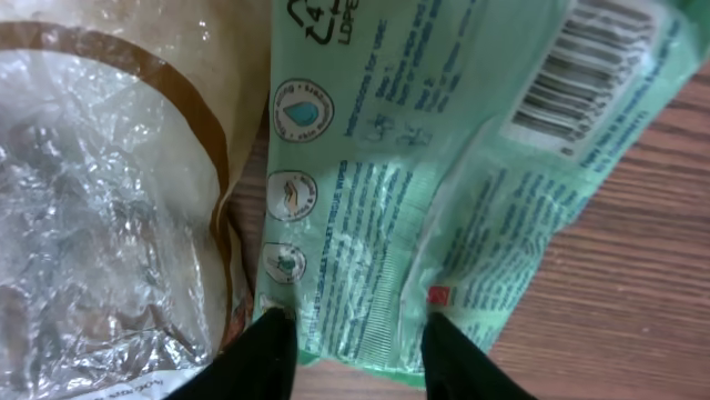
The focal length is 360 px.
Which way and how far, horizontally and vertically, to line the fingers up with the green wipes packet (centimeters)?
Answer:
Right by 2 centimeters, up by 6 centimeters.
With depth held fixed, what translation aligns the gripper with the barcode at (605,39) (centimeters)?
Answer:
Right by 4 centimeters, up by 7 centimeters.
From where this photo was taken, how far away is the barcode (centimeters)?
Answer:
Roughly 6 centimeters.
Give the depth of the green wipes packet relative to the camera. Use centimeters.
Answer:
Roughly 7 centimeters.
